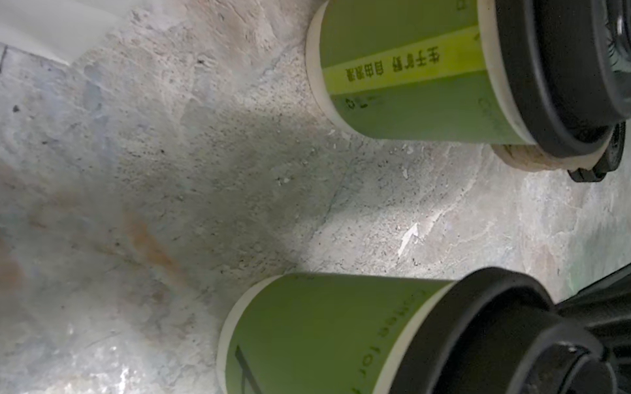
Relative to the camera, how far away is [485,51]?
0.411 feet

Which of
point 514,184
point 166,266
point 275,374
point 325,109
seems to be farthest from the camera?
point 514,184

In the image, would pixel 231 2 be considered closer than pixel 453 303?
No

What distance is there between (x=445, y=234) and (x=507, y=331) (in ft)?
0.584

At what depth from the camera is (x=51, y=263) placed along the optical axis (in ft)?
0.478

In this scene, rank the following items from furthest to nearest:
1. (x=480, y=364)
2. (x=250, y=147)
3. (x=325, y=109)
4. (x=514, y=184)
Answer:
1. (x=514, y=184)
2. (x=325, y=109)
3. (x=250, y=147)
4. (x=480, y=364)

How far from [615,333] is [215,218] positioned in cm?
14.5

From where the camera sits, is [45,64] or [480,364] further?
[45,64]

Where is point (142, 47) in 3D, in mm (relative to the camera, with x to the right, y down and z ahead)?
(-57, -47, 163)

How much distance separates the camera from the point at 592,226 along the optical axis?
436 mm

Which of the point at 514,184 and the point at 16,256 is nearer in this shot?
the point at 16,256

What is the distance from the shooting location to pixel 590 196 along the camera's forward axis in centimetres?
42.9

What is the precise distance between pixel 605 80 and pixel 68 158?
0.523ft

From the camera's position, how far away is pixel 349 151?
221 mm

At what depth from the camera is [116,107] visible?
158mm

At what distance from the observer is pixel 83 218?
0.151 m

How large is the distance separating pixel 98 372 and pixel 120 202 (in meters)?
0.054

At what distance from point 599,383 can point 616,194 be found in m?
0.469

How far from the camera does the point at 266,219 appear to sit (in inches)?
7.58

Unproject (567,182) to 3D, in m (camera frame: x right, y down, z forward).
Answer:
(0.238, -0.012, 0.392)

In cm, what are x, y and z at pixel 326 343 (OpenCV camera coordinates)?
(0.4, 4.0, 12.4)

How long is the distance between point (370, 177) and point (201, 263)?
0.097 metres

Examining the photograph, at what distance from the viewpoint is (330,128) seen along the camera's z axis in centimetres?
21.4
